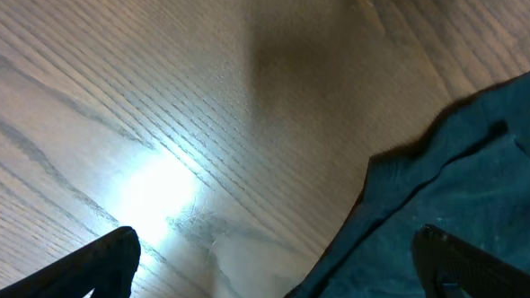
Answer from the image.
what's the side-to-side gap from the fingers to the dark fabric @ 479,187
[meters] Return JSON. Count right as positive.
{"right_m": 0.180}
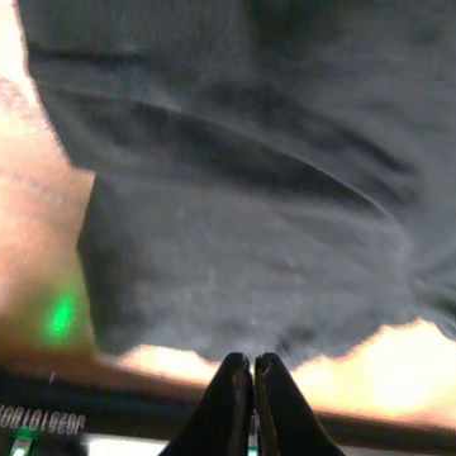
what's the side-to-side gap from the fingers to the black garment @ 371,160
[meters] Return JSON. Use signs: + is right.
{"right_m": 0.039}
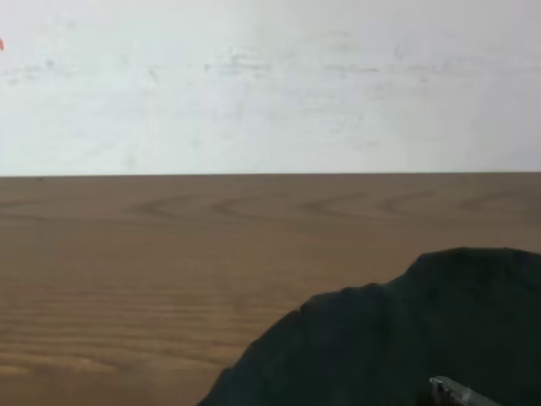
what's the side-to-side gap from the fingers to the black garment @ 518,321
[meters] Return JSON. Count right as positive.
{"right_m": 0.244}
